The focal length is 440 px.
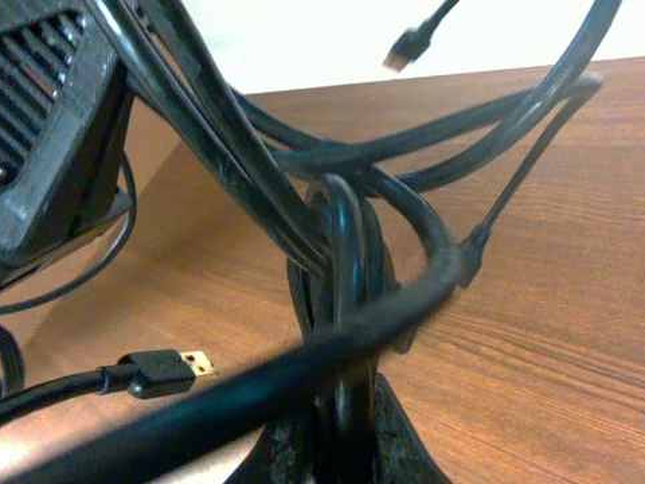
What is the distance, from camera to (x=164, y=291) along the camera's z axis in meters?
0.728

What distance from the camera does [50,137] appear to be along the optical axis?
0.118m

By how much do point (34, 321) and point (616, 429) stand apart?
953 millimetres

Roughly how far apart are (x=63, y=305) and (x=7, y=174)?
860mm

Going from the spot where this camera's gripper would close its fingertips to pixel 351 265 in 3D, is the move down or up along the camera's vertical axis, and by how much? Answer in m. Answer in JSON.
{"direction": "up", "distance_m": 0.029}

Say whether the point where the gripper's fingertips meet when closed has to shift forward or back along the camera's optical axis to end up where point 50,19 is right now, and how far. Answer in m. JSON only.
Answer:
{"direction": "forward", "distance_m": 0.020}

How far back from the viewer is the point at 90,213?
0.144m

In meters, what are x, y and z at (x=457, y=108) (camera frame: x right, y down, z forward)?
(0.196, -0.194, 0.620)

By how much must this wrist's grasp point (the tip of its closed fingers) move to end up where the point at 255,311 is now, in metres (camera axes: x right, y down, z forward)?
(-0.094, 0.058, 0.500)

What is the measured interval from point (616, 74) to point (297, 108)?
53.3 cm

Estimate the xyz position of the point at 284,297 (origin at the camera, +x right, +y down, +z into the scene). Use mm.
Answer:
(-49, 74, 583)

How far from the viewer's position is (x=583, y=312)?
0.381m

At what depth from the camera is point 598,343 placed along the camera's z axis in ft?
1.183

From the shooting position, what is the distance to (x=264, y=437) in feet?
0.215

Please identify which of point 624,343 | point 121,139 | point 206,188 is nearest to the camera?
point 121,139

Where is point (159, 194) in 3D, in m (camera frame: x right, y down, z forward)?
(-0.339, -0.100, 0.934)

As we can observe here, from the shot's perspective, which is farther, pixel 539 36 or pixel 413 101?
pixel 413 101

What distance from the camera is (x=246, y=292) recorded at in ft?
2.051

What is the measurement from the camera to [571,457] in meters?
0.326

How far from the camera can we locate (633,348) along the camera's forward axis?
0.345 metres

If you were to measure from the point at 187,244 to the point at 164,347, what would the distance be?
0.643 ft

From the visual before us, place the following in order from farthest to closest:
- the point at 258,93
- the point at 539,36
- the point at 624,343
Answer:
the point at 258,93 → the point at 539,36 → the point at 624,343

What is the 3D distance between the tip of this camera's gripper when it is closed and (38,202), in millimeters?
96

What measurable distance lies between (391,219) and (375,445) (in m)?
0.510

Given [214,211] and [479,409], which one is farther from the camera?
[214,211]

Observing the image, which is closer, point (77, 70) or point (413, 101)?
point (77, 70)

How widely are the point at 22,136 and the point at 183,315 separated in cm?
57.7
